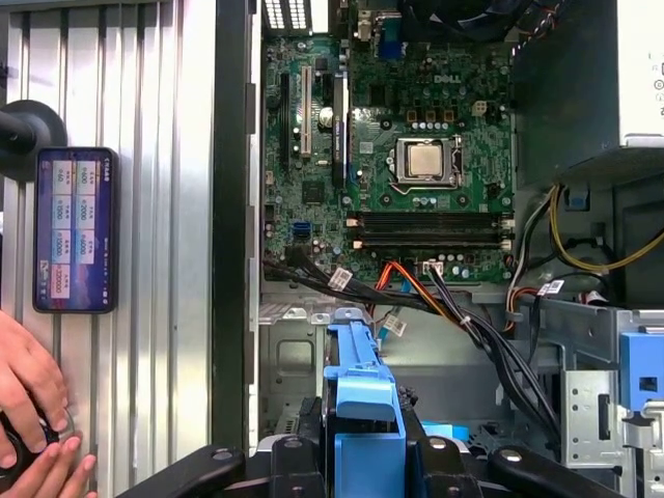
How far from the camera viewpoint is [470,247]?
0.397 metres

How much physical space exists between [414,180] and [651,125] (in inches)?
7.33

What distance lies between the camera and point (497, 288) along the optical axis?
40.8cm

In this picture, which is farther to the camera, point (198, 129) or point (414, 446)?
point (198, 129)

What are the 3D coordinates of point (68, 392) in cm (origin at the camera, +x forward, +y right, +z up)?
(41.5, -26.9, -14.2)

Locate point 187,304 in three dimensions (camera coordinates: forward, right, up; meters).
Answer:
(0.416, -0.147, -0.052)

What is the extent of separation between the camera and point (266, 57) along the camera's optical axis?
1.331 ft

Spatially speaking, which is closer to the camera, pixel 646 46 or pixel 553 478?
pixel 553 478

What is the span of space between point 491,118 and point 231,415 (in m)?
0.355

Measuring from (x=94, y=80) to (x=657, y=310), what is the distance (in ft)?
1.724

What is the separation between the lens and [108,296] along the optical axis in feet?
1.334

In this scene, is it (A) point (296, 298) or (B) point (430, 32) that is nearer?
(B) point (430, 32)

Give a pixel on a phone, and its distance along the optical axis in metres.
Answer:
(76, 231), 0.406 metres

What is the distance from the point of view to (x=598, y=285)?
0.411 meters

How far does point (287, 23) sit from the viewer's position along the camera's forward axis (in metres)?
0.386

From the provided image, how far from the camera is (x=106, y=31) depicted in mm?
424

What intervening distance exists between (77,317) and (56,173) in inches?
5.79

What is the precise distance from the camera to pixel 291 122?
15.76 inches

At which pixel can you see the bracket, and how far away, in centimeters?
(363, 398), 11.4 centimeters
